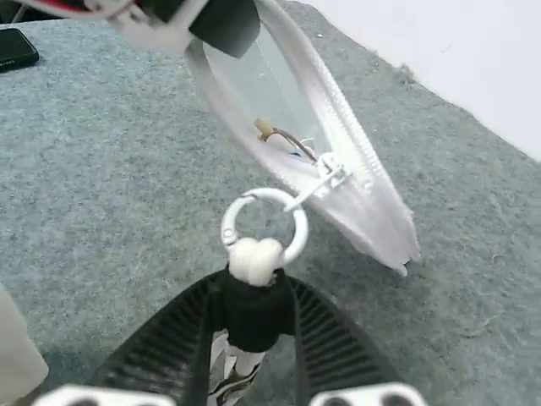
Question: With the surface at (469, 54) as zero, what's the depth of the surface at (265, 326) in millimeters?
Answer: -335mm

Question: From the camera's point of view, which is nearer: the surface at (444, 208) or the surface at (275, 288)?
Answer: the surface at (275, 288)

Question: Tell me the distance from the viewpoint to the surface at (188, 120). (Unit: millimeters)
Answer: 343mm

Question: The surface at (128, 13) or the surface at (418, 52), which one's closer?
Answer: the surface at (128, 13)

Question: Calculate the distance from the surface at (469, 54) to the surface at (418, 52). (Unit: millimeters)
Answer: 70mm

